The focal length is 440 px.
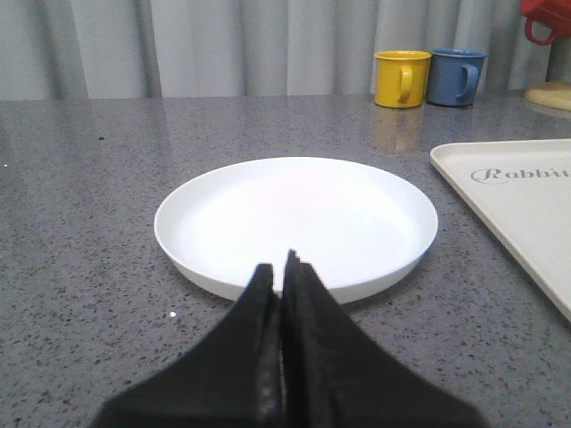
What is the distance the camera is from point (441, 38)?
683 millimetres

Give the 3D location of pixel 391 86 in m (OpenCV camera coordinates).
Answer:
(0.144, -0.148, 0.602)

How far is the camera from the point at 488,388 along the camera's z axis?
0.597ft

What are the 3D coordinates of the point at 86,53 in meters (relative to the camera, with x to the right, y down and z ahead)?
(-0.299, -0.211, 0.663)

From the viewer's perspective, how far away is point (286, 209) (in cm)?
33.7

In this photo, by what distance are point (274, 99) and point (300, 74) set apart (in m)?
0.059

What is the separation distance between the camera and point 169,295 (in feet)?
0.800

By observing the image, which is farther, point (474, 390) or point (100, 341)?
point (100, 341)

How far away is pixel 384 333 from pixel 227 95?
0.560 metres

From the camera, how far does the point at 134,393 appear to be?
0.197 ft

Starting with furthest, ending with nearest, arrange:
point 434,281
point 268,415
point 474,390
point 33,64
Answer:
point 33,64 → point 434,281 → point 474,390 → point 268,415

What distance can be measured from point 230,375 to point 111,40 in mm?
699

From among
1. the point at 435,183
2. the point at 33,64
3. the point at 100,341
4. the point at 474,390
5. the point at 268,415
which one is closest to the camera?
the point at 268,415

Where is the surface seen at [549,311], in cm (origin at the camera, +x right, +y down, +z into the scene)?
(13.3, 6.0, 22.4)

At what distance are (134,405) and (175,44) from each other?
679 mm

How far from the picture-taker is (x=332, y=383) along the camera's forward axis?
6.4 cm

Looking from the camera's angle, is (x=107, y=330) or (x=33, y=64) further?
(x=33, y=64)

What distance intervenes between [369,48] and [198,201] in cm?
46.8

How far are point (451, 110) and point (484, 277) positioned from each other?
403 millimetres

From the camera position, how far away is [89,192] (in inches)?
14.71

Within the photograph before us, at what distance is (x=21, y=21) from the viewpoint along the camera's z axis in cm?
64.3

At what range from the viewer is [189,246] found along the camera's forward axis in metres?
0.285

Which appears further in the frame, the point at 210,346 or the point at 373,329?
the point at 373,329
